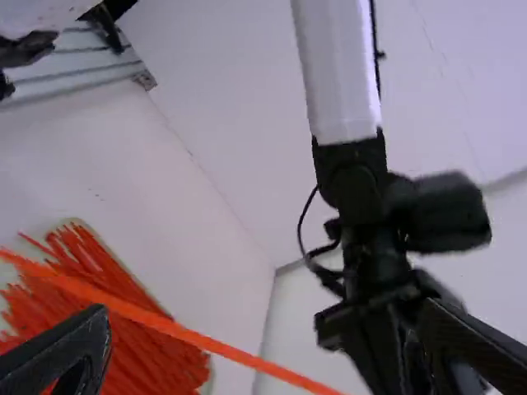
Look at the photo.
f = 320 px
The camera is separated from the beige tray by 372 millimetres.
